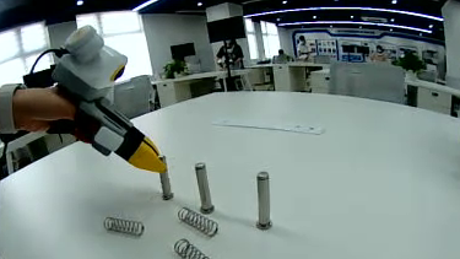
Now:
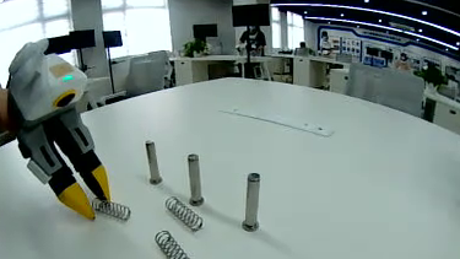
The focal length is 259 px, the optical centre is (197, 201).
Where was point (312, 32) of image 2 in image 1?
[287, 38]
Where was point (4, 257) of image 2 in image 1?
out of view
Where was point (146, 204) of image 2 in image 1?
[158, 218]
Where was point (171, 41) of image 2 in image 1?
[150, 65]
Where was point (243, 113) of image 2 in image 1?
[235, 124]
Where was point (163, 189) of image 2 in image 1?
[174, 202]
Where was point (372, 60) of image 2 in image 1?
[349, 57]
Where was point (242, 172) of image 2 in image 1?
[248, 175]
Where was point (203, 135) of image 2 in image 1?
[201, 148]
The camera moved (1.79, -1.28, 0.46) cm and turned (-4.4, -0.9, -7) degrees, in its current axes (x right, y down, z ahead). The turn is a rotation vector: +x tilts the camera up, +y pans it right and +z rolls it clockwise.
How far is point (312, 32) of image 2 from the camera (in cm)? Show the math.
Same point in image 1: (287, 38)
Lens distortion: too large to triangulate
Estimated depth ≈ 589.2 cm
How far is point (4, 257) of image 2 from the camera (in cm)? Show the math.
Same point in image 1: out of view, so can't triangulate
Estimated depth ≈ 23.7 cm
